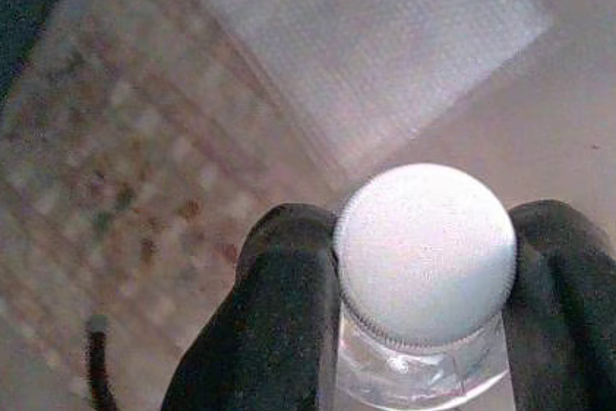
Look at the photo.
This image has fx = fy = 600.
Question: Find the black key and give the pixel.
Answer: I don't see a black key.

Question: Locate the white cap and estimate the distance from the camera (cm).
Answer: x=427, y=253, 8.7 cm

